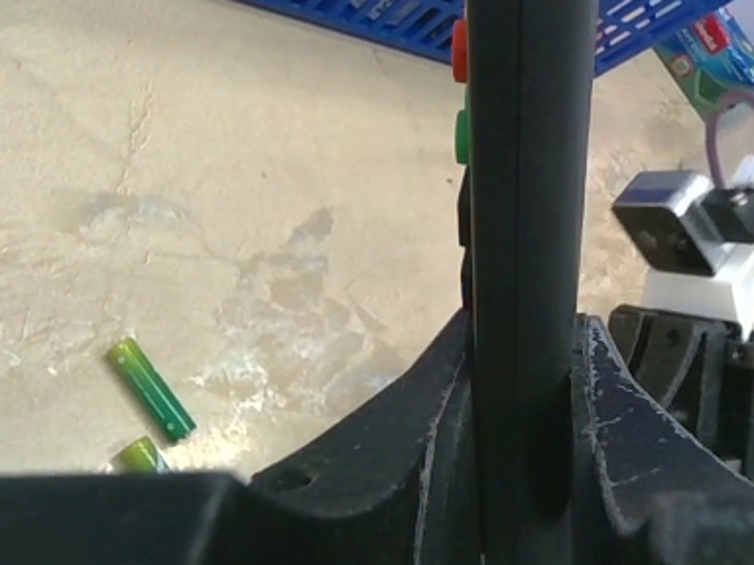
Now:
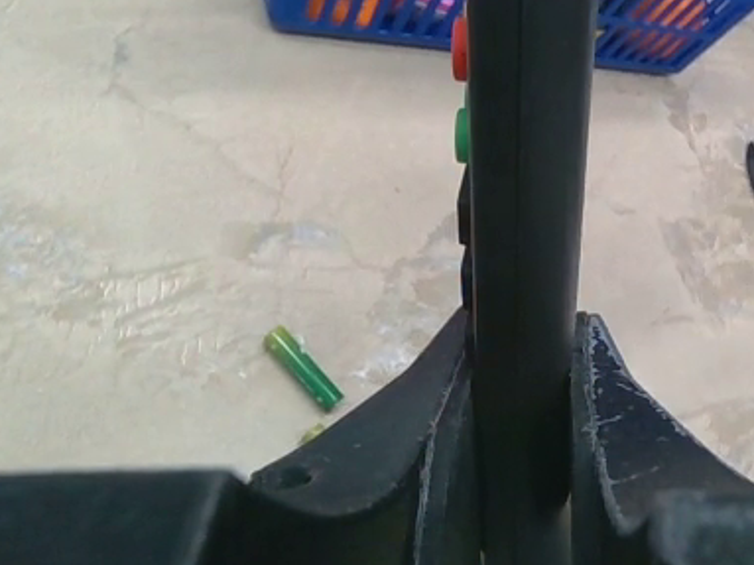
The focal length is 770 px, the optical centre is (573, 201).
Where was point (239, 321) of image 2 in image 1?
[56, 307]
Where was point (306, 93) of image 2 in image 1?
[170, 49]
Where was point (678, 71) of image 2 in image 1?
hidden
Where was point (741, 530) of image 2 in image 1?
on the gripper
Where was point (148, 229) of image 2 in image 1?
out of view
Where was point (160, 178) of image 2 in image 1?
out of view
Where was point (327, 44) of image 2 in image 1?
out of view
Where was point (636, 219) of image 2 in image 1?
hidden
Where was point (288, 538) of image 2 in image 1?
on the gripper
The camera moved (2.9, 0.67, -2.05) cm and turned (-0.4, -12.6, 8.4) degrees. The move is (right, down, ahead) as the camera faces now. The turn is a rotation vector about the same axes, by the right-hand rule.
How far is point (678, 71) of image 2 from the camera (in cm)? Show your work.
In image 1: hidden, so can't triangulate
Depth ≈ 62.3 cm
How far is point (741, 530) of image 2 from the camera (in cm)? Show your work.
In image 1: it moves with the camera, so can't triangulate
Depth ≈ 3.2 cm
